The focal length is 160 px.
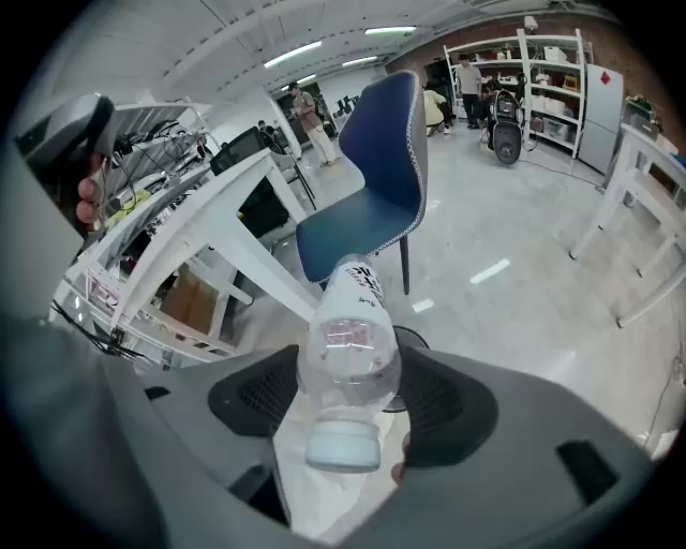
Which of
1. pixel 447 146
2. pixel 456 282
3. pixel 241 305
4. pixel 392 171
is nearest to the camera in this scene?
pixel 392 171

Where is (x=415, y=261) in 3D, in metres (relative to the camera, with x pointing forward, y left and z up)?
(0.876, -0.380, 0.048)

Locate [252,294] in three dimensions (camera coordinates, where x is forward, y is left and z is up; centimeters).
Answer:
(123.9, 80.6, -20.8)

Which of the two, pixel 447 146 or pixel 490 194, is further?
pixel 447 146

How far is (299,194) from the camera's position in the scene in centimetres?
221.2

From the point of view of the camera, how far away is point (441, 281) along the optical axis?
0.750 m

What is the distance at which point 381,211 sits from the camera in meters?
0.534

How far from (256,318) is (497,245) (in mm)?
1634

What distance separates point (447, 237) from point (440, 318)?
520 millimetres

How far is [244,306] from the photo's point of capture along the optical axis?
118.6 centimetres

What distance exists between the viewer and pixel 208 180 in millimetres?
1649

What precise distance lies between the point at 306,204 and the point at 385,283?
1.572m

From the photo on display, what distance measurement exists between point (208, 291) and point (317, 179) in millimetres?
2266

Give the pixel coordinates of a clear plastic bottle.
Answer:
(348,349)

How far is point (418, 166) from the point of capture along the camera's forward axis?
0.287 meters

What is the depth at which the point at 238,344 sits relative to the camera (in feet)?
3.157

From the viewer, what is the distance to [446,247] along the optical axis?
85.4cm

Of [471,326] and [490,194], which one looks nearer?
[471,326]
